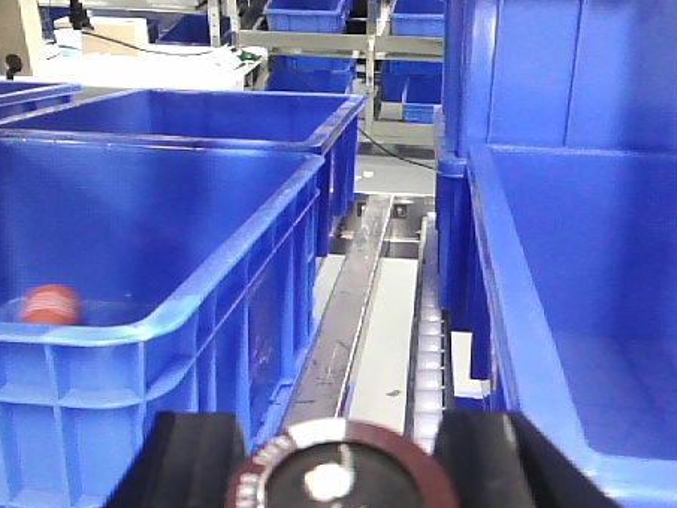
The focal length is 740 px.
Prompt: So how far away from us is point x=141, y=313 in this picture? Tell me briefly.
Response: It's about 68.3 cm away.

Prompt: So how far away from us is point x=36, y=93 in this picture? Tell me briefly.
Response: It's about 101.4 cm away.

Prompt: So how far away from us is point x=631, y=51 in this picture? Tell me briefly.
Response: It's about 58.7 cm away.

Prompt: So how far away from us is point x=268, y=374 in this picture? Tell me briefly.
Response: It's about 50.4 cm away.

